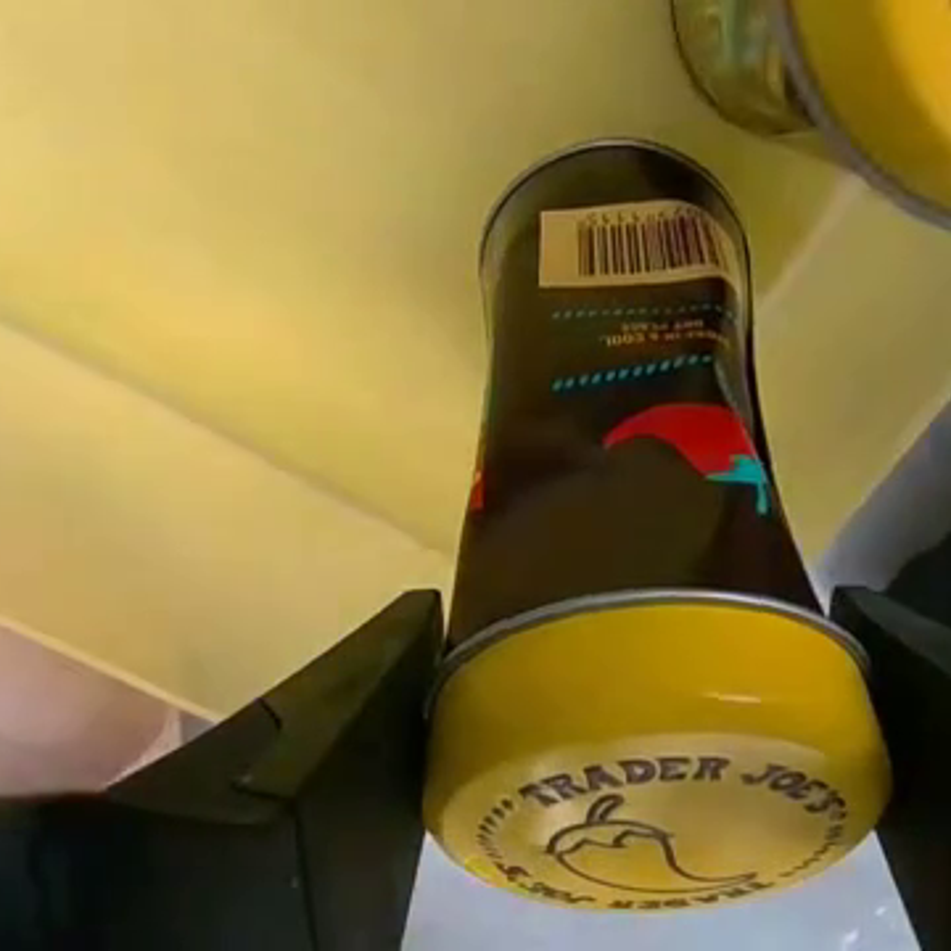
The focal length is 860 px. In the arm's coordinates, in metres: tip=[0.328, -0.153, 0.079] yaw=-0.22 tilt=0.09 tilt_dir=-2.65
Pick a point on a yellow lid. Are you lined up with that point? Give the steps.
Yellow lid: at (656, 719)
Where the gripper would land: (648, 627)
Gap right in the image ≈ -0.001 m
Gap up in the image ≈ 0.014 m (as if seen from straight overhead; perspective puts the point's pixel below the landing spot)
Image right, in the arm's axes = (cos(yaw), sin(yaw)) = (cos(-0.22), sin(-0.22)) = (0.976, -0.218)
Image up, in the arm's axes = (-sin(yaw), cos(yaw)) = (0.218, 0.976)
Move = gap right × image right + gap up × image up = -0.001 × (0.976, -0.218) + 0.014 × (0.218, 0.976) = (0.002, 0.014) m
Goal = tip + move = (0.328, -0.153) + (0.002, 0.014) = (0.330, -0.139) m
Distance to move = √(0.002² + 0.014²) = 0.014 m
Lined up (within 0.02 m)? 0.014 < 0.02, so yes
